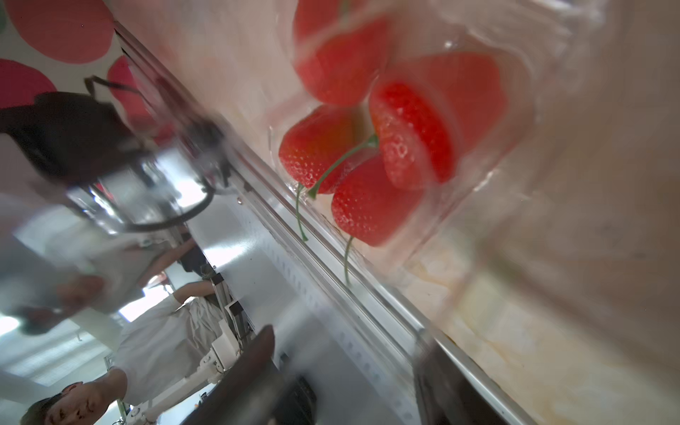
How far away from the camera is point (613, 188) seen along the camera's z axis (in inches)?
2.69

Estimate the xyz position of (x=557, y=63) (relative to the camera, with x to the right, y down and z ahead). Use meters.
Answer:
(0.061, -0.038, 0.067)

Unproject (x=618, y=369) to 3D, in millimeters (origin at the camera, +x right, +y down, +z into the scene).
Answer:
(99, 54, 84)

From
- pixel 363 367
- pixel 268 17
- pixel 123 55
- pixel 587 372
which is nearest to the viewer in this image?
pixel 587 372

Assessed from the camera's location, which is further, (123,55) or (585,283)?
(123,55)

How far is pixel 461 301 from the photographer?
12.0cm

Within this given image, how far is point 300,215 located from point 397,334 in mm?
113

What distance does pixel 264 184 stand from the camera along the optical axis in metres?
0.231

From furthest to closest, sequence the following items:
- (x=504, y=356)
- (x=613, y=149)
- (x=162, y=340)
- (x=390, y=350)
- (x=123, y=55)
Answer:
(x=162, y=340) > (x=123, y=55) > (x=390, y=350) > (x=504, y=356) > (x=613, y=149)

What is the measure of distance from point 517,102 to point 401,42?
4.6 centimetres

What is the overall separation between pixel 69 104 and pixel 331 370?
37.9 centimetres

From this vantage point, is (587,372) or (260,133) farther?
(260,133)

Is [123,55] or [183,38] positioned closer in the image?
[183,38]

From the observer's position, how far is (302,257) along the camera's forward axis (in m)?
0.233

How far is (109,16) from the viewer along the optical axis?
436mm

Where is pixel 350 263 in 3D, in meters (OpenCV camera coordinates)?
(0.008, 0.038, 0.177)

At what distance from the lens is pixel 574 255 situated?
0.080 metres

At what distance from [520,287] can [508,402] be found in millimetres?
70

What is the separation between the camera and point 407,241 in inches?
5.12

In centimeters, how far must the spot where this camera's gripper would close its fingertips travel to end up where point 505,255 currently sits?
7.4

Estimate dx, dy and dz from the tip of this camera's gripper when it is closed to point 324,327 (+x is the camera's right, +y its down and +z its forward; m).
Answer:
(-0.017, 0.071, 0.165)

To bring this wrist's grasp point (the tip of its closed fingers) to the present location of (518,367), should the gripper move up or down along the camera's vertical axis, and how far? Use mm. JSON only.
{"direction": "down", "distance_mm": 20}

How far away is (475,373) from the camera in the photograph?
13.1 cm

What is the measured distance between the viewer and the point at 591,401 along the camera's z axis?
0.095 metres

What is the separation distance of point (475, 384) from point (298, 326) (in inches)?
9.45

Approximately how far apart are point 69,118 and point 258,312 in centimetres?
38.7

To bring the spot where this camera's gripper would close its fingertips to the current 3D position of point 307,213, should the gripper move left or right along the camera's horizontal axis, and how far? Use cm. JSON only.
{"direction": "left", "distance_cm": 2.7}
